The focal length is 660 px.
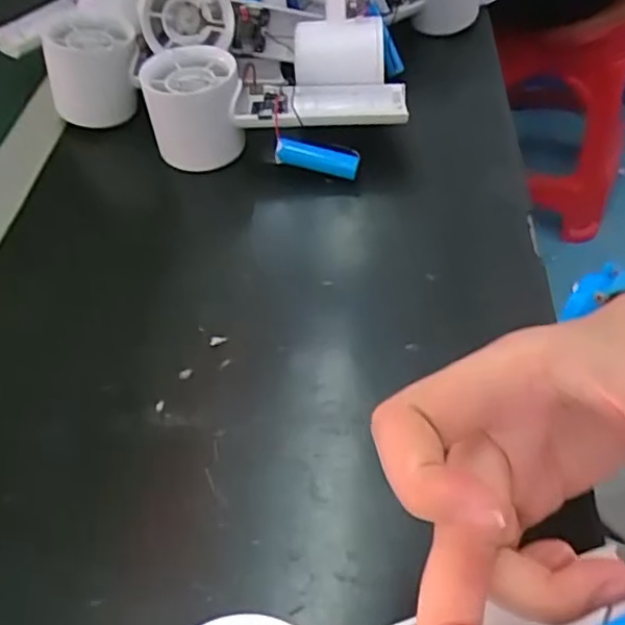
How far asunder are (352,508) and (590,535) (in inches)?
3.44

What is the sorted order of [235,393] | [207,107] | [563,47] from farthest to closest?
[563,47] → [207,107] → [235,393]

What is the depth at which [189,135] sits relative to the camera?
39.4 centimetres

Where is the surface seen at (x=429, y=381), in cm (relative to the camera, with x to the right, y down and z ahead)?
(3.2, 1.9, 18.1)

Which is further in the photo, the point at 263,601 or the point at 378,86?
the point at 378,86

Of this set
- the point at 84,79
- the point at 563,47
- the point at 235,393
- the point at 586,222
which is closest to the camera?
the point at 235,393

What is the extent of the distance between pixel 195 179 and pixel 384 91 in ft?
0.43

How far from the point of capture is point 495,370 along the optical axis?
0.590 feet

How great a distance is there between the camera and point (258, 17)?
1.437 ft

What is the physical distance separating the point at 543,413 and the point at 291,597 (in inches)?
4.75

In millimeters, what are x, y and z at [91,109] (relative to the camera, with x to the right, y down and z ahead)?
(-144, -132, 430)

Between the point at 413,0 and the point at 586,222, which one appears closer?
the point at 413,0

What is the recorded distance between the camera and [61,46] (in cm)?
41.2

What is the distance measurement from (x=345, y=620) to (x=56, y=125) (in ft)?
1.21

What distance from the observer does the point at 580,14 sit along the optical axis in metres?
1.08

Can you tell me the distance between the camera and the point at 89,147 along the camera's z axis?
1.469 feet

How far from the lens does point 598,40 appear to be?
1158 mm

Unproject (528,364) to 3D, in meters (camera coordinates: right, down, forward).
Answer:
(0.059, 0.014, 0.181)

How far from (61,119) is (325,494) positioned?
0.32m

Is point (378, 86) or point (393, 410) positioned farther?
point (378, 86)

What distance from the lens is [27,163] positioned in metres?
0.45

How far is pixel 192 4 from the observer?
0.41m

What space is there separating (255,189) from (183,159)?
0.05m
